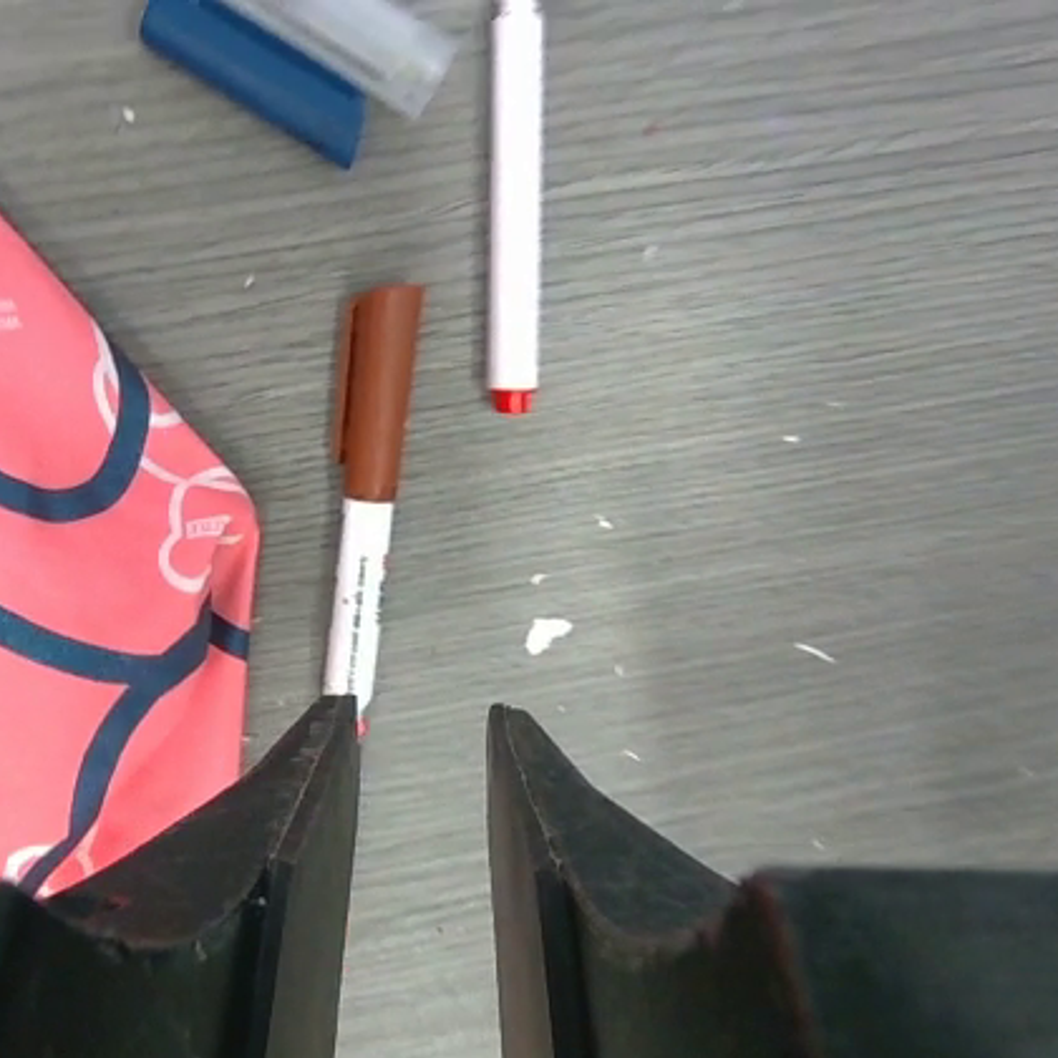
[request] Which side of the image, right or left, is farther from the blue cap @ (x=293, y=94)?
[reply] Right.
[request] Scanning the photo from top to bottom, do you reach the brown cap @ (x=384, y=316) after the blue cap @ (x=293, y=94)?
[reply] Yes.
